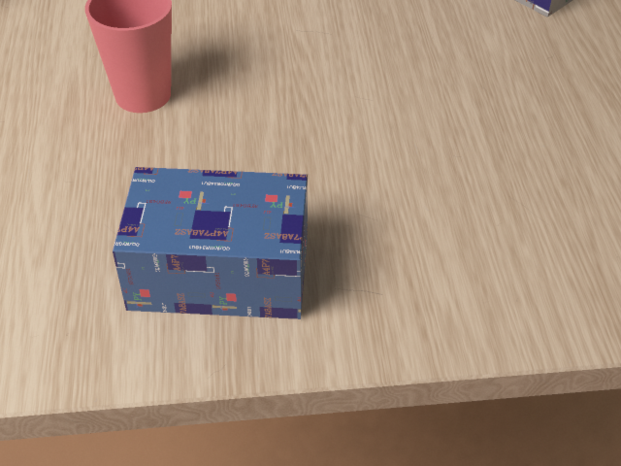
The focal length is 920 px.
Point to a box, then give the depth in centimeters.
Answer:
(213, 243), 57.0 centimeters

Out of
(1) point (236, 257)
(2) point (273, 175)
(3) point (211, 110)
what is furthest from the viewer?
(3) point (211, 110)

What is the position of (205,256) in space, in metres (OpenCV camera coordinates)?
(-0.065, 0.015, 0.565)

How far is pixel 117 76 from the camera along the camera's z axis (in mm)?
717

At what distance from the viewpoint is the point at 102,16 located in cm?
72.0

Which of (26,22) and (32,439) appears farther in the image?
(32,439)

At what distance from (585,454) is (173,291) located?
1.177 m

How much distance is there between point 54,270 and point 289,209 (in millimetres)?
173

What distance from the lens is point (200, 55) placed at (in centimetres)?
79.9

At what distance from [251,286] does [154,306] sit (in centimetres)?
7.0

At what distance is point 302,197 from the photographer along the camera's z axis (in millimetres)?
597

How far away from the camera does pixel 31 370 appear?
578 mm

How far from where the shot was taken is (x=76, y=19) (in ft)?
2.736

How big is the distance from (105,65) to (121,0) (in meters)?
0.054

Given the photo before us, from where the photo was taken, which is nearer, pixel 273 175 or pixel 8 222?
pixel 273 175

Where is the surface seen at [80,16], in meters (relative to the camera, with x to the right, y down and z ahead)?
(-0.210, -0.196, 0.837)

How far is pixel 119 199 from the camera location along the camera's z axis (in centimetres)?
68.0

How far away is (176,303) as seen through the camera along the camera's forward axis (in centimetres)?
60.1
